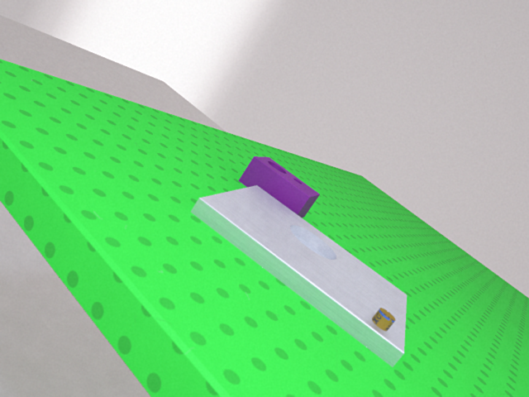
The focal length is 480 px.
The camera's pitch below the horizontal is 14 deg.
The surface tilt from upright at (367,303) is 90 deg.
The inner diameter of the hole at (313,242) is 0.04 metres.
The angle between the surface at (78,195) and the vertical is 90 deg.
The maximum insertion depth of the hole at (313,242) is 0.01 metres.
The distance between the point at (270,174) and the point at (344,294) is 0.16 metres.
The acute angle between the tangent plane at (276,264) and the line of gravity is 0 deg.
